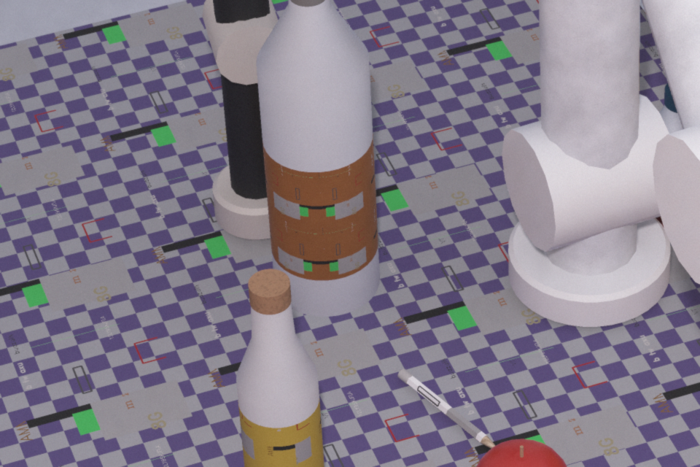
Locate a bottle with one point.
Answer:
[277,383]

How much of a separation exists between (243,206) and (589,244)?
0.993ft

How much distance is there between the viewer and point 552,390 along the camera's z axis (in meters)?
2.268

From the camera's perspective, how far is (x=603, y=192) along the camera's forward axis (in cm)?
224.6

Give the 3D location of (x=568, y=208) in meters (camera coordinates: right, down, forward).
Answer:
(0.171, -0.020, 2.240)

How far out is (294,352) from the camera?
206.6 centimetres

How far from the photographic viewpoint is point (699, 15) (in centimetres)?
182.7

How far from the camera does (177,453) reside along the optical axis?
7.330ft

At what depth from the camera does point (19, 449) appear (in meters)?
2.245

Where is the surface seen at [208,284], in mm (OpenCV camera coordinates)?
(-118, 43, 2380)

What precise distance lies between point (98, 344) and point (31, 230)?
0.521 feet

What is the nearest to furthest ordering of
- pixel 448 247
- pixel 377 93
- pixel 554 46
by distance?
pixel 554 46 < pixel 448 247 < pixel 377 93

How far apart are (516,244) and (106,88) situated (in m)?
0.450

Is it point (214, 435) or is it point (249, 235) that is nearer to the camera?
point (214, 435)

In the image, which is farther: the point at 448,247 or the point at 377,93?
the point at 377,93

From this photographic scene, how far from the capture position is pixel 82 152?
2.517 meters

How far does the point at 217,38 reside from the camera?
2.288 metres

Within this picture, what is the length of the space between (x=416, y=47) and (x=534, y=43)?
0.354 ft
